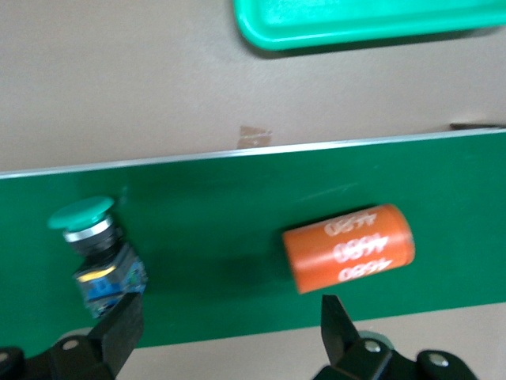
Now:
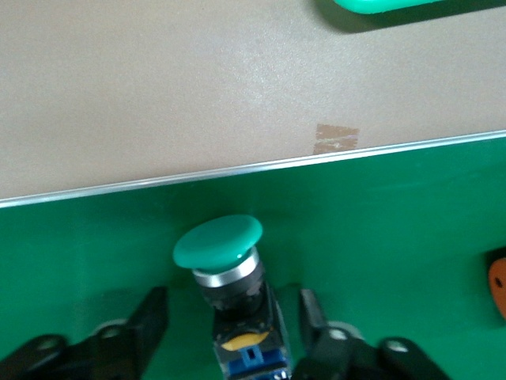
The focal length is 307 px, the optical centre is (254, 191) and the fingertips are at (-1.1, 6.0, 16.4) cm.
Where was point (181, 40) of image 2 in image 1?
[137, 56]
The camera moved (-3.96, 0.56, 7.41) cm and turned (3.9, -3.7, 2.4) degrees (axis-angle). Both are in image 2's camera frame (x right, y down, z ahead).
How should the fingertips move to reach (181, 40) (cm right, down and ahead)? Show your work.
Match in image 1: (137, 56)
Lens distortion: small
Corrected for the turn = (137, 56) rotated by (-3.9, 3.7, -2.4) degrees = (157, 87)
Disparity in y = 87 - 40 = 47 px
Pixels from centre = 87 - 191 = -104 px
Depth = (focal length * move down - pixels from centre * move ahead) / disparity = (307 * 0.56 - (-104) * 7.41) / 47 = (171.92 - (-770.64)) / 47 = 942.56 / 47 = 20.1 cm
Right of the camera = (x - centre x) * depth / focal length = (181 - 254) * 20.1 / 307 = -4.8 cm
Down from the camera = (y - centre y) * depth / focal length = (40 - 191) * 20.1 / 307 = -9.9 cm
From the fingertips = (right, down, depth) - fingertips = (-4.8, -9.9, 20.1) - (-1.1, 6.0, 16.4) = (-3.7, -15.9, 3.7) cm
Between the fingers? no
